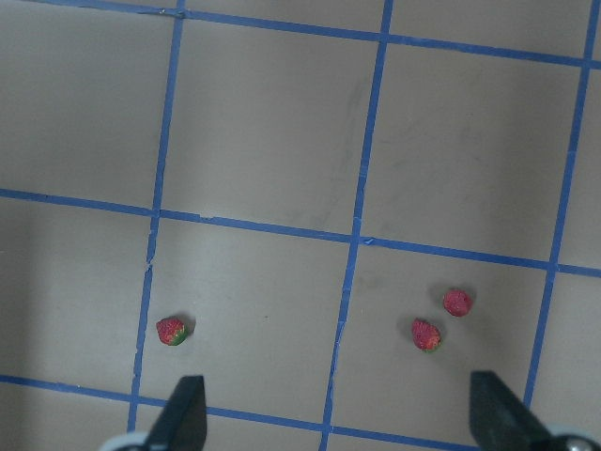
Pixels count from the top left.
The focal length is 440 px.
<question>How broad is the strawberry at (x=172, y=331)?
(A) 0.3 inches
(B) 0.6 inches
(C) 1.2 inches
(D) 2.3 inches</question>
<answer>C</answer>
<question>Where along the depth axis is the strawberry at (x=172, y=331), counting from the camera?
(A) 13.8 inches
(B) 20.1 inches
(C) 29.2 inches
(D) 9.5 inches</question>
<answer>B</answer>
